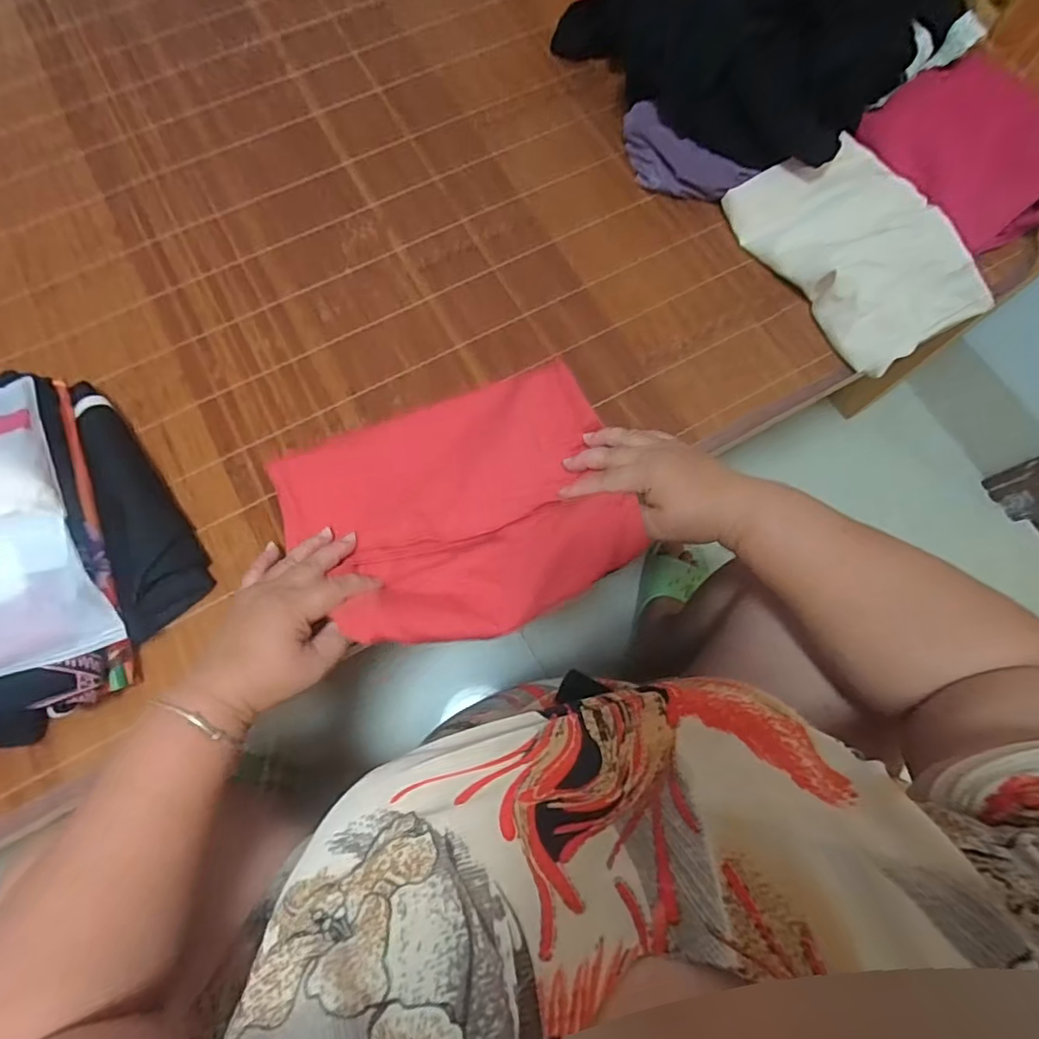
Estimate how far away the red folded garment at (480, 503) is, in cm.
43.9
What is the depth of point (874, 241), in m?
0.514
